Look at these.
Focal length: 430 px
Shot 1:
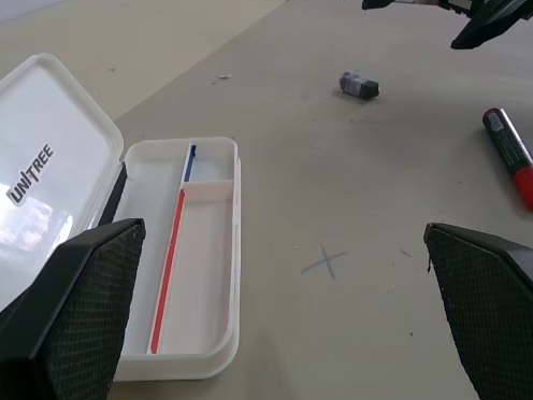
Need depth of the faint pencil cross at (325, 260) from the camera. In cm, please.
23 cm
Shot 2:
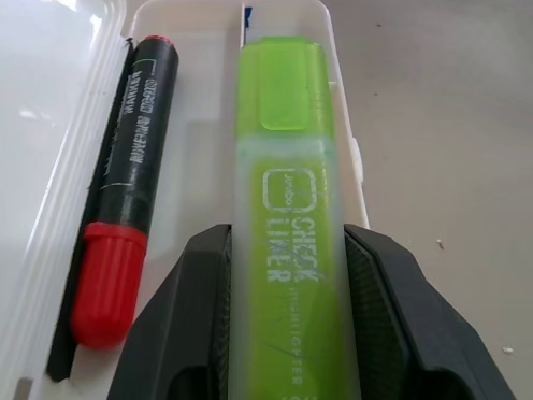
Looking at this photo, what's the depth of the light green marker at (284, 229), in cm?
9 cm
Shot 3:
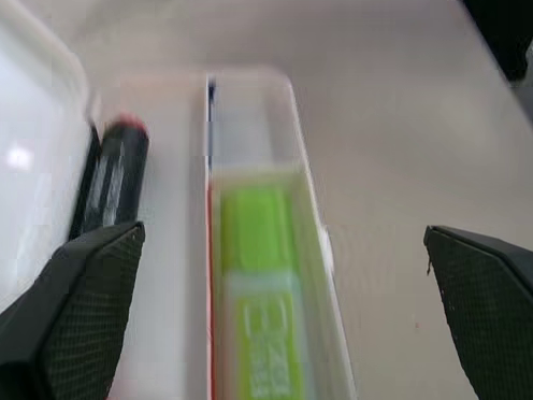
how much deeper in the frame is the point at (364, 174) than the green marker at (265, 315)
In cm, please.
5 cm
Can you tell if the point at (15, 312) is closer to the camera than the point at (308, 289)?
yes
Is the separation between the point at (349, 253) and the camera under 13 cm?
no
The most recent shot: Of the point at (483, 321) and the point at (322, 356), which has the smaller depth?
the point at (483, 321)
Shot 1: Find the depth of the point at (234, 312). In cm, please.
20 cm
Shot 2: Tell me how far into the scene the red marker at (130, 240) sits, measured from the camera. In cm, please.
12 cm
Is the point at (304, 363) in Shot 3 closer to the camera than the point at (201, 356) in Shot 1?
yes
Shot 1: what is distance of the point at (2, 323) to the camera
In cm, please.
6 cm
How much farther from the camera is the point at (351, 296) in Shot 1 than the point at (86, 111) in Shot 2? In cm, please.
6 cm
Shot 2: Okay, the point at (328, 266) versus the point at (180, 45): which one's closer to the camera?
the point at (328, 266)
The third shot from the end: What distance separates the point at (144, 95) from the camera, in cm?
40 cm
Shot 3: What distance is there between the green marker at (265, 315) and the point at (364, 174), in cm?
8 cm
